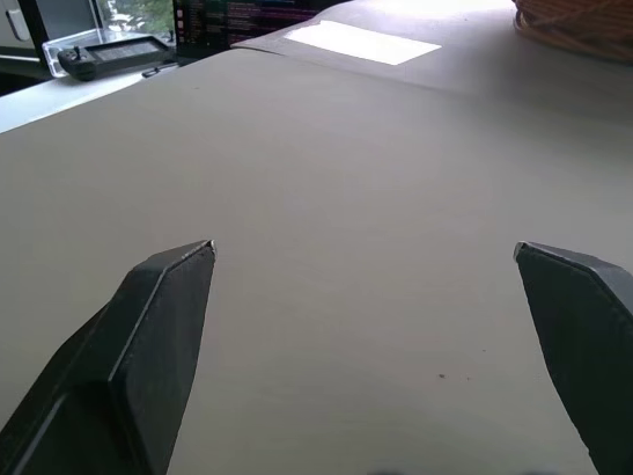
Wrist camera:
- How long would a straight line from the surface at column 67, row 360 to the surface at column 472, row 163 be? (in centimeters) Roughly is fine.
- approximately 16 centimetres
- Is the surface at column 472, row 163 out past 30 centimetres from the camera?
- no
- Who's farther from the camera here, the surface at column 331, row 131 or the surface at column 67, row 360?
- the surface at column 331, row 131
